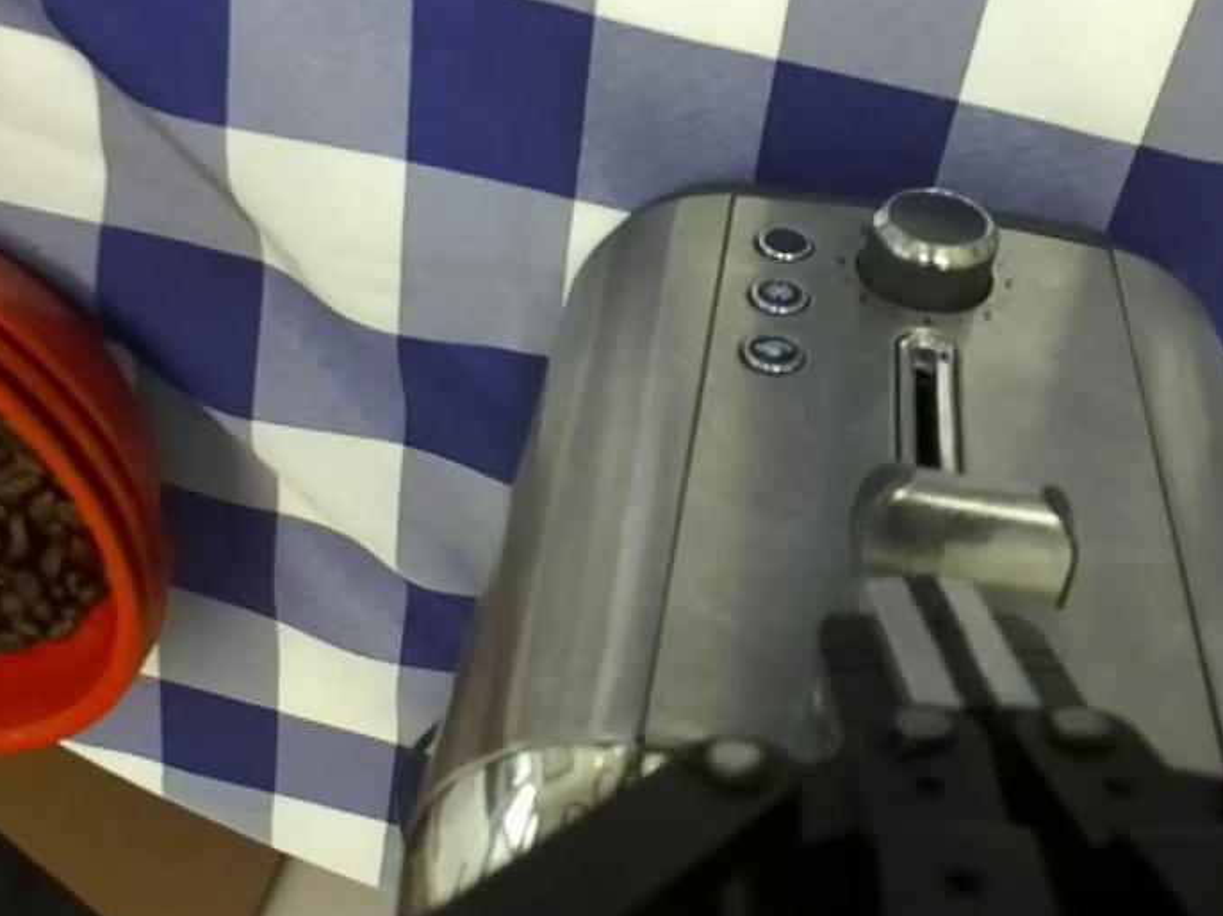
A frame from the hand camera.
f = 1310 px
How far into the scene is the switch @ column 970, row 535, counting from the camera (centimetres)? The depth is 18 centimetres.
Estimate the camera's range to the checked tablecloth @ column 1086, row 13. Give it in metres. Maybe 0.27 metres.
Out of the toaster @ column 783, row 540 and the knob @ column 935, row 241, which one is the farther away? The knob lies farther out.
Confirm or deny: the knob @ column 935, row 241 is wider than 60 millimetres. No.
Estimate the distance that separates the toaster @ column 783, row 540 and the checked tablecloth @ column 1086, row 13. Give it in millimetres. Roughly 143 millimetres.
